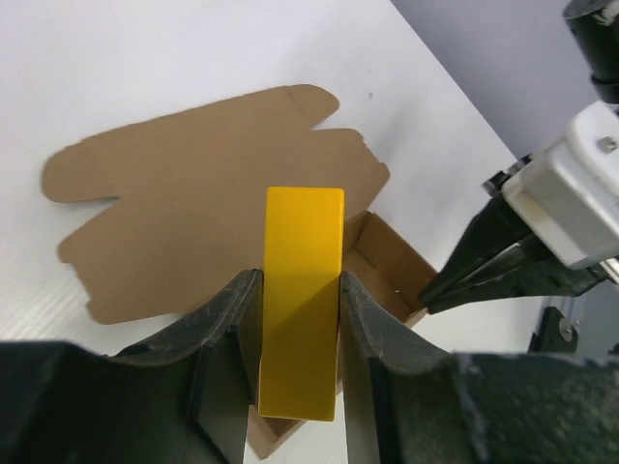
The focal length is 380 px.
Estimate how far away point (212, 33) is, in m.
0.33
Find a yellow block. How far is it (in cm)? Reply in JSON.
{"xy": [304, 231], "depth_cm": 13.9}
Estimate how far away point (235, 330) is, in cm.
9.4
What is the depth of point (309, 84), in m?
0.38
